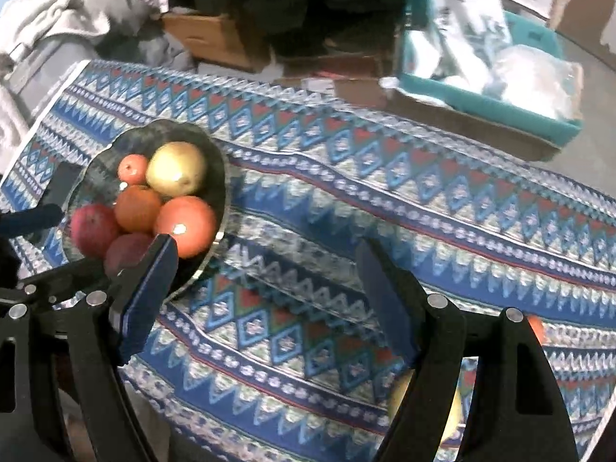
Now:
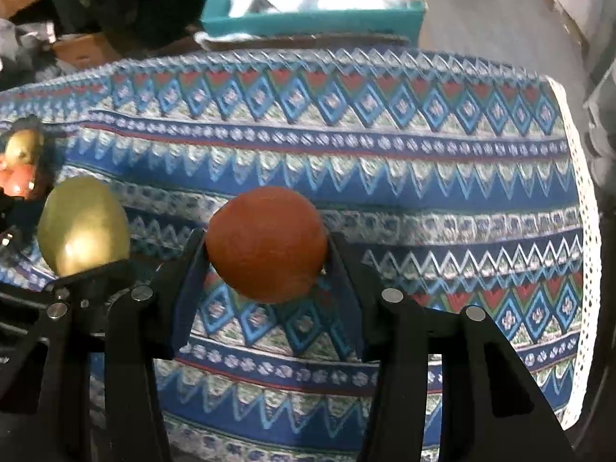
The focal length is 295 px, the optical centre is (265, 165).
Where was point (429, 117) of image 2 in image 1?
[579, 248]
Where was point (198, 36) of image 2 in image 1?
[386, 83]
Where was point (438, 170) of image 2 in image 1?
[573, 291]
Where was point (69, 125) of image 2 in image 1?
[242, 151]
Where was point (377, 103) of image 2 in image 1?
[555, 229]
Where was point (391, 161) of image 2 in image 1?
[552, 280]
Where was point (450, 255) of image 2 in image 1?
[562, 355]
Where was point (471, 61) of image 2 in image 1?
[610, 203]
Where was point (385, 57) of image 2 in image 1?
[568, 189]
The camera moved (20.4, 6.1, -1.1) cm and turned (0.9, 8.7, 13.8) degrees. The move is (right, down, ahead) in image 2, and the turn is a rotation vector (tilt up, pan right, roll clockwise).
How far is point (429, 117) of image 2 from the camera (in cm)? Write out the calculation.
Match in image 1: (579, 248)
Lens distortion: too large to triangulate
Depth by eye ~ 25.6 cm
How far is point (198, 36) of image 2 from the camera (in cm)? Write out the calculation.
Match in image 1: (386, 83)
Lens distortion: too large to triangulate
Depth by eye ~ 46.7 cm
